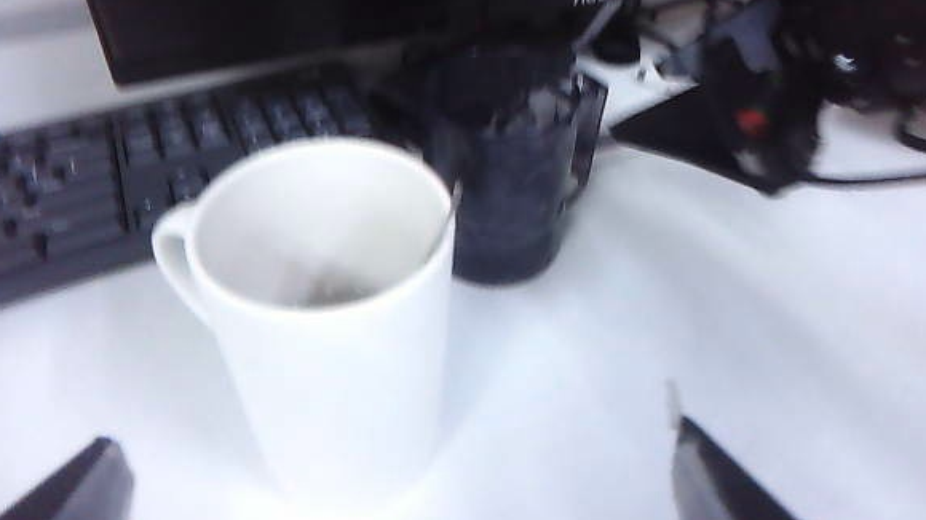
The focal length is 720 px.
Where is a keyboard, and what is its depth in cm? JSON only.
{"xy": [47, 206], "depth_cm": 38.2}
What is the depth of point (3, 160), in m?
0.414
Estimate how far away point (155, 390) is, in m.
0.324
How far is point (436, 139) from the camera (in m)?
0.336
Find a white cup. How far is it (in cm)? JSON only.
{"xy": [310, 256], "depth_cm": 28.2}
